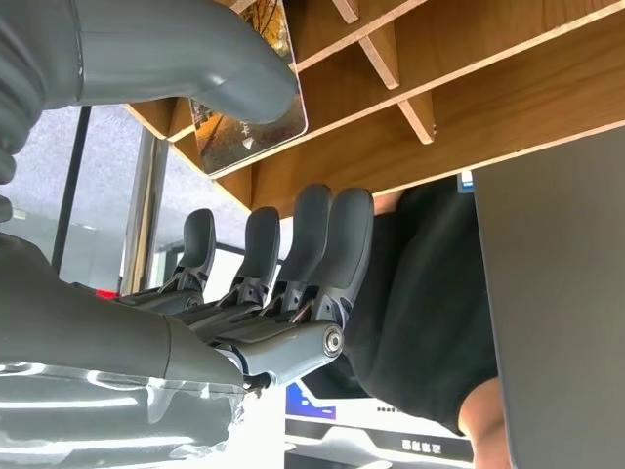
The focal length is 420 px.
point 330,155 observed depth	8 inches
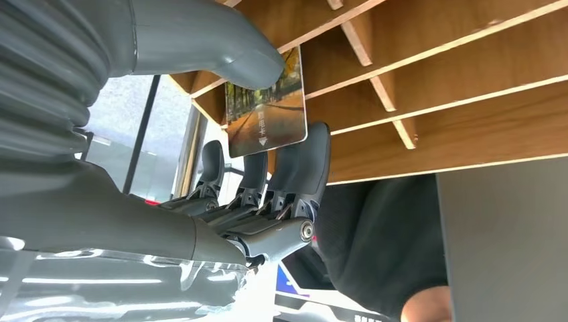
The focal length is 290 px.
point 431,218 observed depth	24 inches
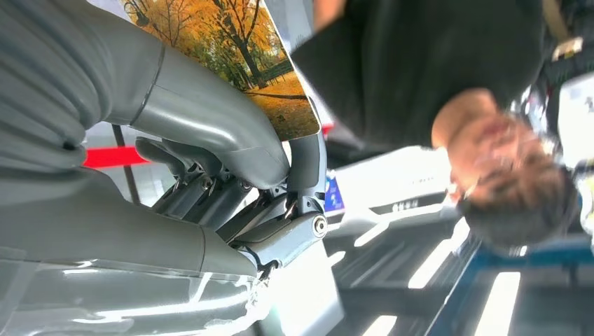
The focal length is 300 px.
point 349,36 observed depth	26 inches
